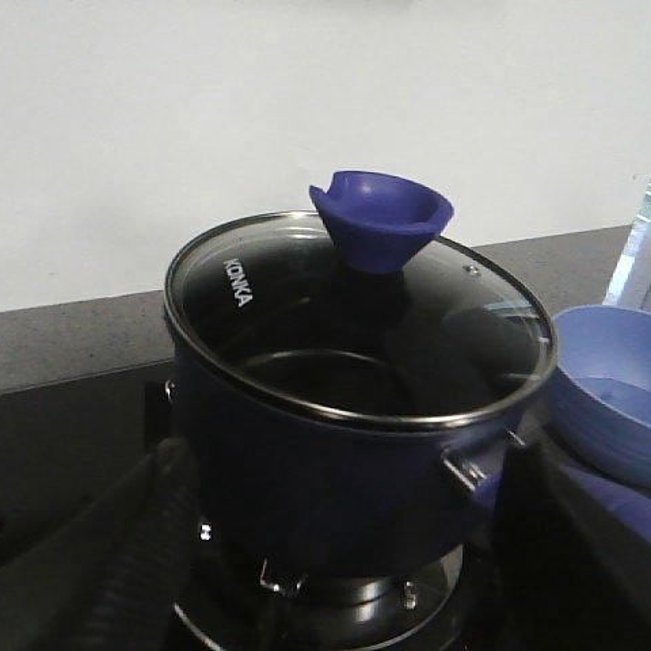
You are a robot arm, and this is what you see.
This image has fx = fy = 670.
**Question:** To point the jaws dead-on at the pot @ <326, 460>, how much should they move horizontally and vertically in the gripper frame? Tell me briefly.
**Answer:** You'd move 0.3 inches to the left and 2.4 inches down.

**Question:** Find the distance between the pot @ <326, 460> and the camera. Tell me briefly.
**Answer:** Its depth is about 9.1 inches.

